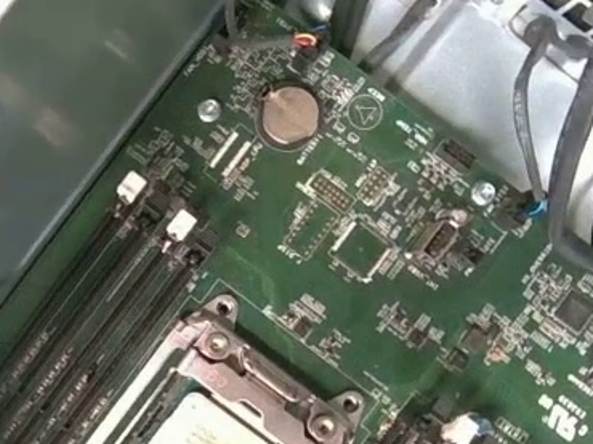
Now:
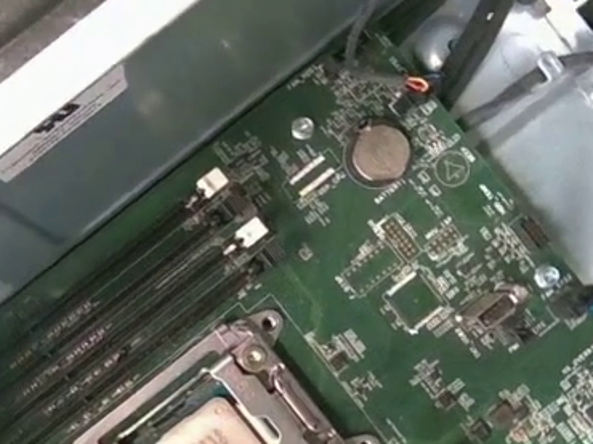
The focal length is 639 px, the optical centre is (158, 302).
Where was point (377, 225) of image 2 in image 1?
[306, 185]
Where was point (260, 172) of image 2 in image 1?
[179, 163]
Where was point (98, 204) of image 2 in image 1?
[24, 236]
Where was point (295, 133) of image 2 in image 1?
[203, 117]
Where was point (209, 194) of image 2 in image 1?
[131, 199]
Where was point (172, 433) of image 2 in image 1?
[157, 439]
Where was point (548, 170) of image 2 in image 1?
[461, 89]
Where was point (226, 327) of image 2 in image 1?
[183, 323]
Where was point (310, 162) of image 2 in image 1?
[225, 141]
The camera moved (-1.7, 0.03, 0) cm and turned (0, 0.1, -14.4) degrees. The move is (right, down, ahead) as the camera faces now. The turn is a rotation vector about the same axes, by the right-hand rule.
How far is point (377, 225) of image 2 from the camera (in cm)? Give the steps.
In image 1: (306, 185)
Lens distortion: small
With the camera's turn undone = (306, 185) rotated by (0, -0.1, 14.4) degrees = (329, 225)
Disparity in x = 329 − 377 = -48 px
Pixels from centre = 329 − 158 = 171 px
Depth = (focal length × move right − pixels from centre × move ahead) / disparity = (639 × (-1.7) − 171 × 0) / (-48) = (-1086.3 − 0) / (-48) = -1086.3 / (-48) = 22.6 cm
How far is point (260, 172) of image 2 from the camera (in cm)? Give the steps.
In image 1: (179, 163)
Lens distortion: small
With the camera's turn undone = (179, 163) rotated by (0, -0.1, 14.4) degrees = (212, 172)
Disparity in x = 212 − 260 = -48 px
Pixels from centre = 212 − 158 = 54 px
Depth = (focal length × move right − pixels from centre × move ahead) / disparity = (639 × (-1.7) − 54 × 0) / (-48) = (-1086.3 − 0) / (-48) = -1086.3 / (-48) = 22.6 cm
